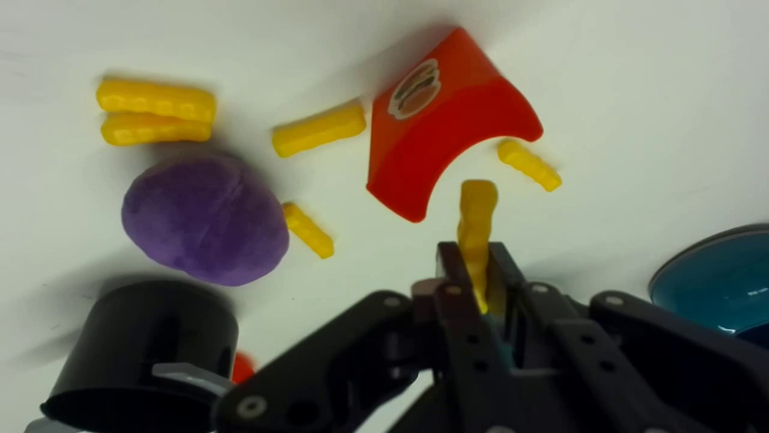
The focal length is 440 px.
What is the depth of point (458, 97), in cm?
18.6
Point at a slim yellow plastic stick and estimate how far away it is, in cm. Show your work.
Position in the image: (479, 190)
Opposite edges: (458, 244), (487, 247)
Size in pixels = √((487 - 458)² + (247 - 244)²) = 29 px
Actual size ≈ 1.1 cm
Depth = focal length · actual size / size in pixels = 440 · 1.1 / 29 = 16.7 cm
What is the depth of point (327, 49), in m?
0.220
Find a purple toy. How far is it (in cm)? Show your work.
Position in the image: (204, 223)
Opposite edges: (186, 272), (231, 158)
Size in pixels = √((231 - 186)² + (272 - 158)²) = 123 px
Actual size ≈ 6.6 cm
Depth = focal length · actual size / size in pixels = 440 · 6.6 / 123 = 23.6 cm
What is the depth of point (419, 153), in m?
0.205
